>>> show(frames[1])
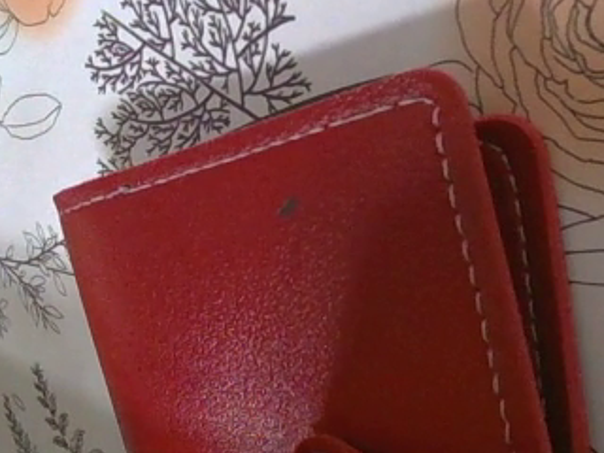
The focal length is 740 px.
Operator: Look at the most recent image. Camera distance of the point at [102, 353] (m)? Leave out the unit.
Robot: 0.116
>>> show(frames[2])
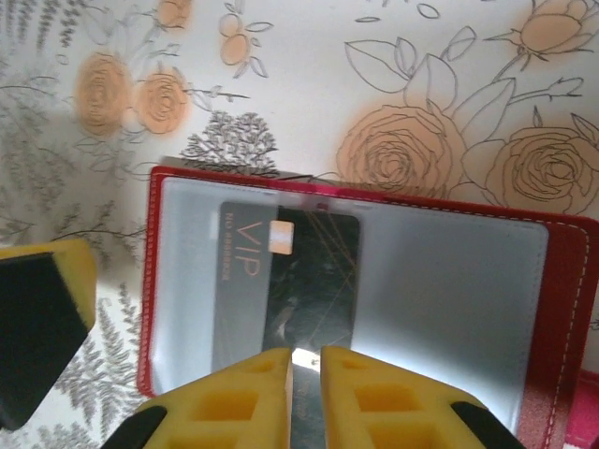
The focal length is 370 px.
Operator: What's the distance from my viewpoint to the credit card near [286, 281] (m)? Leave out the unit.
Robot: 0.130
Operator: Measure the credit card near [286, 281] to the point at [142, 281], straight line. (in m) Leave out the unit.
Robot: 0.078
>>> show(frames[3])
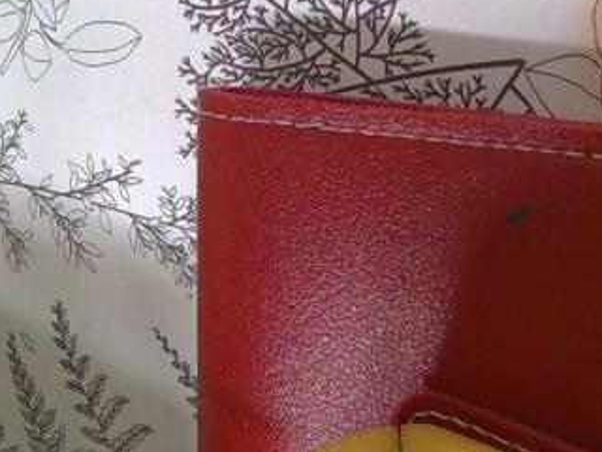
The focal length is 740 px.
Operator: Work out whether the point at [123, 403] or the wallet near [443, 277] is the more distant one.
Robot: point at [123, 403]
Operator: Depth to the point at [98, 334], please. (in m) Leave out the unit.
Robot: 0.157
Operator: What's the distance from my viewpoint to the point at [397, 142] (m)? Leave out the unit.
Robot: 0.090
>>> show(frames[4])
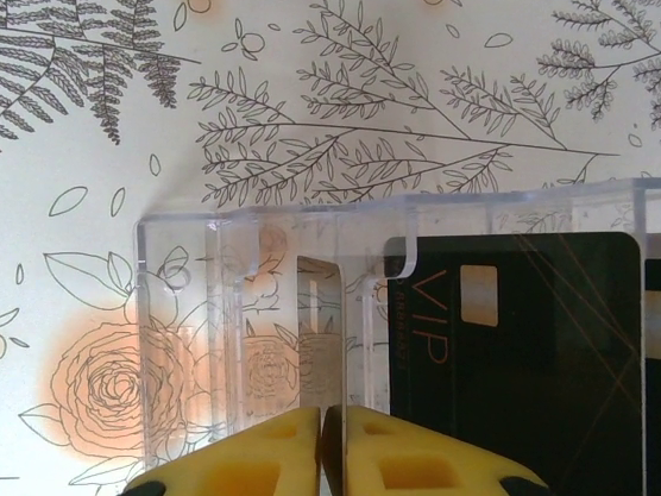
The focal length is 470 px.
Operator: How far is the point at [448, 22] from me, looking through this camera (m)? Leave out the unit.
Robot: 0.162
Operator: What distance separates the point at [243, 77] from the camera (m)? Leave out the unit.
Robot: 0.145
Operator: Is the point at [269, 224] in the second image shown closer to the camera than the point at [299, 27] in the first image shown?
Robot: No.
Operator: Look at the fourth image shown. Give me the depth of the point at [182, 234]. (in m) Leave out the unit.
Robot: 0.141
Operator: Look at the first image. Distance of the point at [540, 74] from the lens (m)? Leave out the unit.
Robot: 0.081
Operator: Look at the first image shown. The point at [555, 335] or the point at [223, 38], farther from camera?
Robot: point at [223, 38]
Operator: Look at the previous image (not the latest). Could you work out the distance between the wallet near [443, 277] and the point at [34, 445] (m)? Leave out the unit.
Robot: 0.124
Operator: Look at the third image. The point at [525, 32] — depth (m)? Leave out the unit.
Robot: 0.095
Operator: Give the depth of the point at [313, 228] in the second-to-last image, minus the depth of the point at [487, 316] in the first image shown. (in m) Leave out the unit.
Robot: 0.023
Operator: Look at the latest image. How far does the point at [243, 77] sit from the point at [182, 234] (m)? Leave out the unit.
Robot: 0.052
